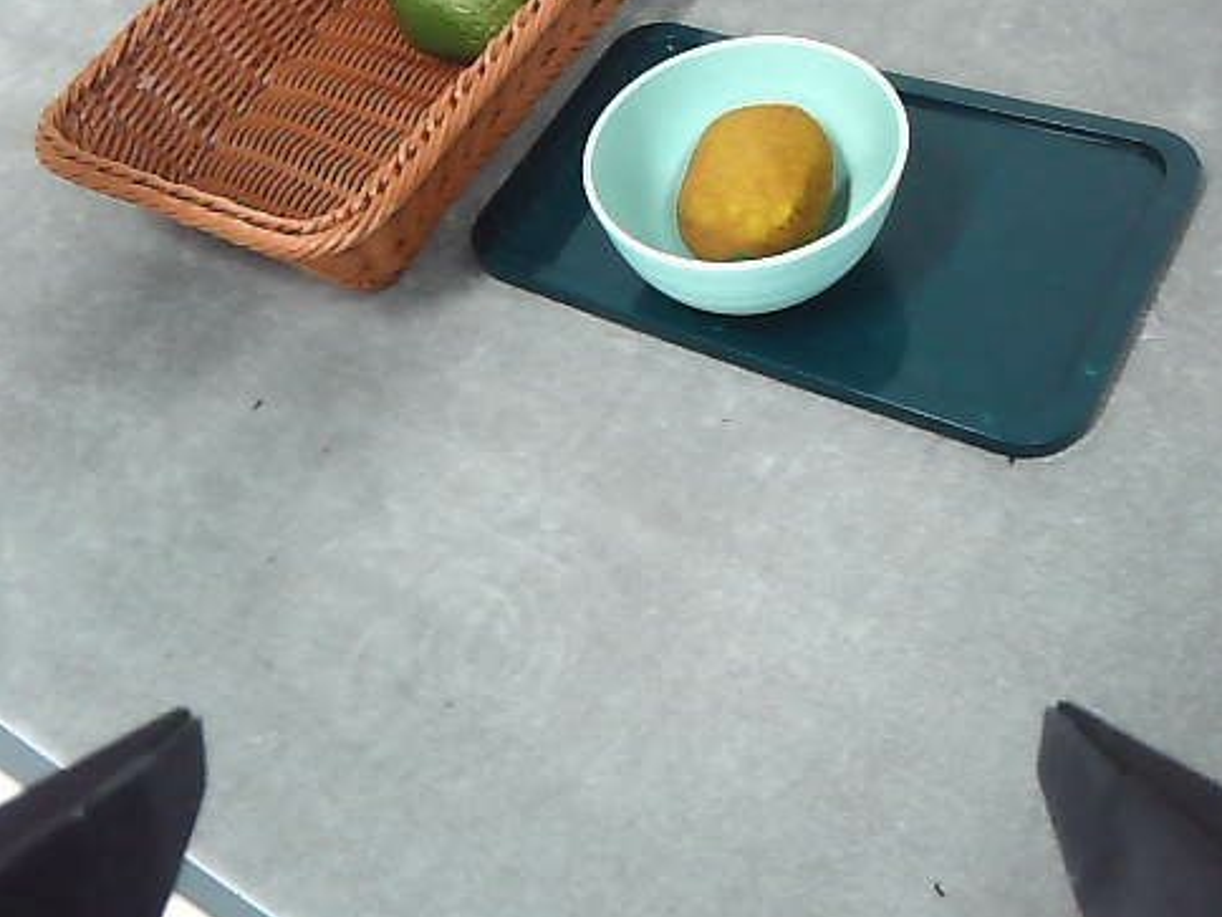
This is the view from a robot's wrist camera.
1. How wide is the bowl from the gripper's point of view in inches?
4.6
2. What is the distance between the camera and the bowl in inches?
17.8
3. What's the camera's distance to the brown wicker basket in inches?
22.2
